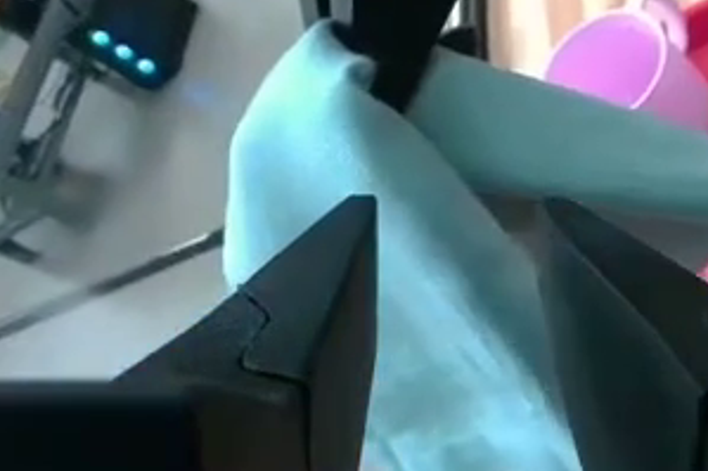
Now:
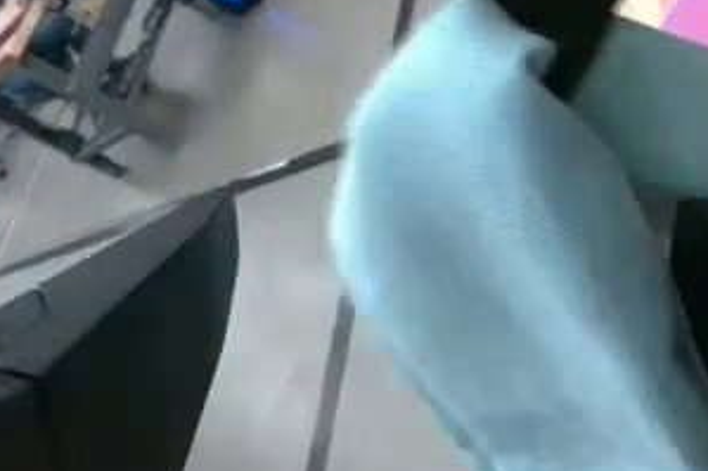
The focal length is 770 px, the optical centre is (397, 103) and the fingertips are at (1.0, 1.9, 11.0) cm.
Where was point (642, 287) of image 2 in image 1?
[483, 251]
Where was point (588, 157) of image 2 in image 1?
[410, 148]
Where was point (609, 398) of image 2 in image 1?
[459, 340]
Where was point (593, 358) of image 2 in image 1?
[437, 299]
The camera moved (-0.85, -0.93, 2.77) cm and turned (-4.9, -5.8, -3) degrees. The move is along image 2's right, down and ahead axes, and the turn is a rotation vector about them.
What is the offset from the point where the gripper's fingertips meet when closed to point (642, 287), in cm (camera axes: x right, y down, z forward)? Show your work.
Match in image 1: (483, 251)
Lens distortion: small
Corrected for the turn = (483, 251) rotated by (4.9, 5.8, 3) degrees = (555, 192)
Disparity in y = 192 - 287 = -95 px
Pixels from centre = 192 - 103 = 89 px
Depth = (focal length × move down - pixels from centre × move ahead) / disparity = (770 × (-0.93) - 89 × 2.77) / (-95) = (-716.1 - 246.53) / (-95) = -962.63 / (-95) = 10.1 cm
Right of the camera = (x - centre x) × depth / focal length = (642 - 397) × 10.1 / 770 = 3.2 cm
Down from the camera = (y - centre y) × depth / focal length = (287 - 103) × 10.1 / 770 = 2.4 cm
From the fingertips = (right, down, depth) - fingertips = (3.2, 2.4, 10.1) - (1.0, 1.9, 11.0) = (2.2, 0.5, -0.9) cm
If I closed now, would that point be between the fingertips? maybe
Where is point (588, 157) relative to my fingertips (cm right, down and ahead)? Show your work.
Match in image 1: (410, 148)
Lens distortion: small
Corrected for the turn = (410, 148) rotated by (4.9, 5.8, 3) degrees = (488, 85)
Disparity in x = 488 - 588 = -100 px
Pixels from centre = 488 - 397 = 91 px
Depth = (focal length × move right - pixels from centre × move ahead) / disparity = (770 × (-0.85) - 91 × 2.77) / (-100) = (-654.5 - 252.07) / (-100) = -906.57 / (-100) = 9.1 cm
Right of the camera = (x - centre x) × depth / focal length = (588 - 397) × 9.1 / 770 = 2.3 cm
Down from the camera = (y - centre y) × depth / focal length = (157 - 103) × 9.1 / 770 = 0.6 cm
From the fingertips = (right, down, depth) - fingertips = (2.3, 0.6, 9.1) - (1.0, 1.9, 11.0) = (1.3, -1.3, -1.9) cm
If I closed now, would that point be between the fingertips? no
